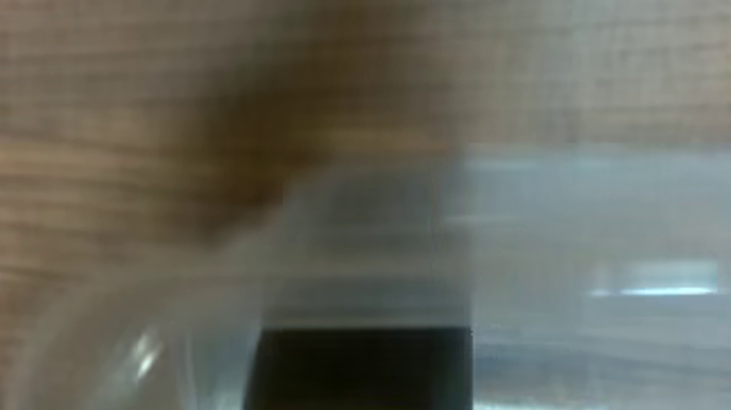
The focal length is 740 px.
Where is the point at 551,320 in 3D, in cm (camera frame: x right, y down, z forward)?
(4.5, 2.8, 17.3)

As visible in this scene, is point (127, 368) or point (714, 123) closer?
point (714, 123)

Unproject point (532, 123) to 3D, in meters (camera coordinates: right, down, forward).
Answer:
(0.037, -0.018, 0.161)

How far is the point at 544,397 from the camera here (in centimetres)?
17.8

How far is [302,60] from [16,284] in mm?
89

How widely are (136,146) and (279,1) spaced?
0.151ft

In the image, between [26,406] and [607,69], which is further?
[26,406]

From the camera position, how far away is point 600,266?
16.8cm

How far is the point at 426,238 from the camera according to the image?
171 mm

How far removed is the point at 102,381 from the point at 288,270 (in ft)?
0.189

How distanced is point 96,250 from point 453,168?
8.6cm

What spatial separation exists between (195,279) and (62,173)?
1.50 inches

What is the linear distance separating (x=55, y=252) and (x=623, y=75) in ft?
0.449

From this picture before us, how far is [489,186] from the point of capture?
16.6 cm

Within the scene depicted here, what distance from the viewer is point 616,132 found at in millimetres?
160

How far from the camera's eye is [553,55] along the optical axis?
157mm

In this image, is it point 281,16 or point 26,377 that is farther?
point 26,377

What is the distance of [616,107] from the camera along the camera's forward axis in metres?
0.158

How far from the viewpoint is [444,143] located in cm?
16.5

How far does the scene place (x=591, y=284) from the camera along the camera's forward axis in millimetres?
169

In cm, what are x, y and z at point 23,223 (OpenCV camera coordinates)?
(-7.9, 0.5, 17.9)
